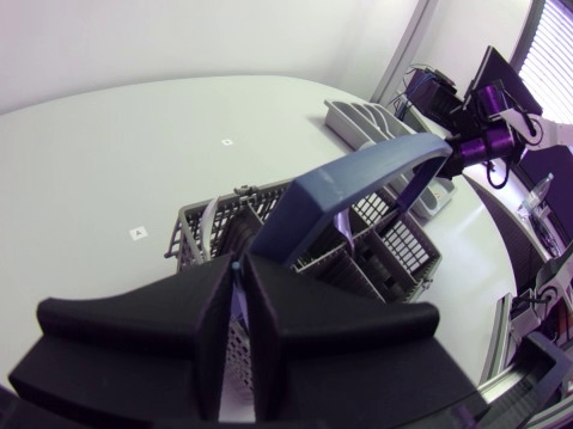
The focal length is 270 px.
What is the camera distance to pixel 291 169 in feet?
1.494

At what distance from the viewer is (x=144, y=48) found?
434mm

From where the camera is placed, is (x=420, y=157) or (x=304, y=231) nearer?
(x=304, y=231)

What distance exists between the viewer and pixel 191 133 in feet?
1.388

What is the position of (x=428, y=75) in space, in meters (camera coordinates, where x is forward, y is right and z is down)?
(1.173, 0.798, -0.704)

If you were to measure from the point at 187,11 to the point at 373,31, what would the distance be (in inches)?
35.53

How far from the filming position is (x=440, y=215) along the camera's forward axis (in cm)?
57.3

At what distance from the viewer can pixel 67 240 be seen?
222mm

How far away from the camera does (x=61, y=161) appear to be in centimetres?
27.6

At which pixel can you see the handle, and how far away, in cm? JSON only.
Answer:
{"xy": [347, 189], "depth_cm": 8.9}

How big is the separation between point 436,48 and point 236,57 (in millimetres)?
1918

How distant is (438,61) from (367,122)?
1782 millimetres

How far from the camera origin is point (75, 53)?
325 mm

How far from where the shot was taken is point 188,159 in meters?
0.378

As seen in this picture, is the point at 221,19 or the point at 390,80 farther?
the point at 390,80

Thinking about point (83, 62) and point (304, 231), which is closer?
point (304, 231)

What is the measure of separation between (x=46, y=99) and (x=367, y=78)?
1370mm

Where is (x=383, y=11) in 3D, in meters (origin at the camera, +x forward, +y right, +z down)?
(0.906, 0.483, -0.876)
